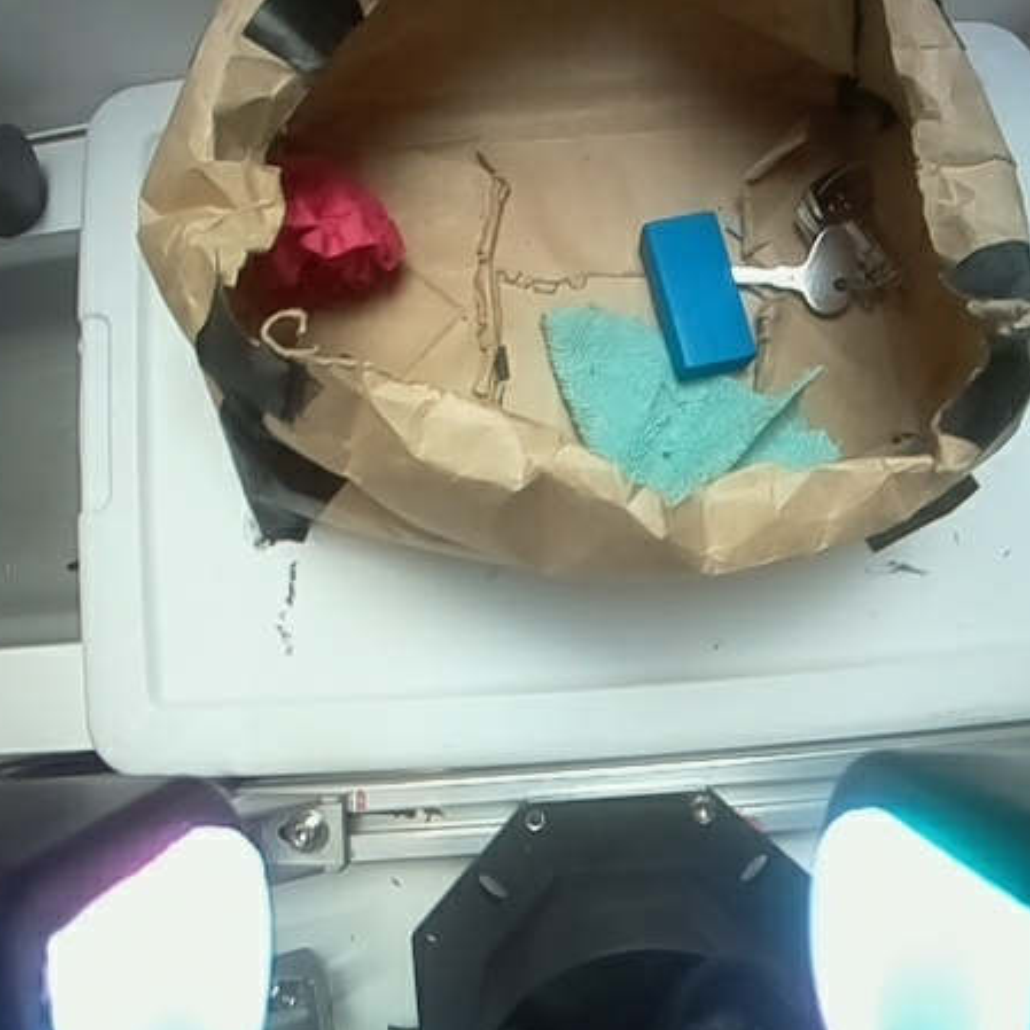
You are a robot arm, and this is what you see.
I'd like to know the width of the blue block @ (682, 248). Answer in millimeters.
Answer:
Looks like 31 mm.
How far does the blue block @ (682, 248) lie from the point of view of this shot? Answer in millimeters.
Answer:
Its depth is about 288 mm.
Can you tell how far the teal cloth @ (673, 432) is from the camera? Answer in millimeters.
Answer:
Depth: 286 mm.
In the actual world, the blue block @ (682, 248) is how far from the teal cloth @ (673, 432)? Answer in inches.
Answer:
They're about 2.8 in apart.
